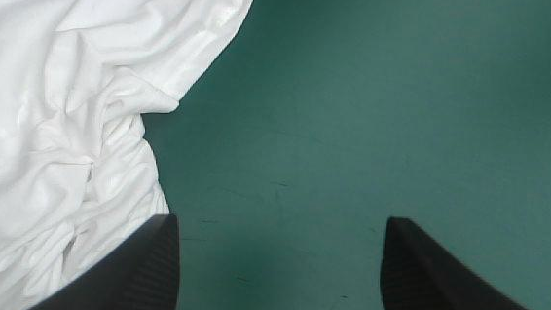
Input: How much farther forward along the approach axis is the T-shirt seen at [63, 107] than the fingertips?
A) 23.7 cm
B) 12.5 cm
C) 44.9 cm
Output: A) 23.7 cm
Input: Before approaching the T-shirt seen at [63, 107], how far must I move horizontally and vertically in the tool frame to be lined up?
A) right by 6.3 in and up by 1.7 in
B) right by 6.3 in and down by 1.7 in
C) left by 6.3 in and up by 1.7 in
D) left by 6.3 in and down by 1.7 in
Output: D) left by 6.3 in and down by 1.7 in
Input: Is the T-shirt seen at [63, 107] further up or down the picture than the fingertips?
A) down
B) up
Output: B) up
